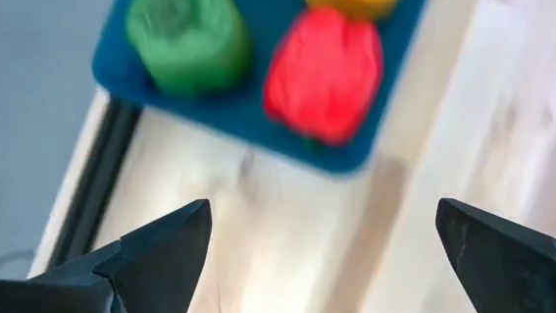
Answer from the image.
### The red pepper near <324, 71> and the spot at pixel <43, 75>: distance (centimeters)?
129 cm

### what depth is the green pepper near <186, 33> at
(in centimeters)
19 cm

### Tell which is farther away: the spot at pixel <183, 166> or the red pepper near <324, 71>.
the spot at pixel <183, 166>

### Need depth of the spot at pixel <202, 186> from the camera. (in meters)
0.26 m

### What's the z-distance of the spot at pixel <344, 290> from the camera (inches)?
10 in

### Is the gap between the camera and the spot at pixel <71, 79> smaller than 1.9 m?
yes

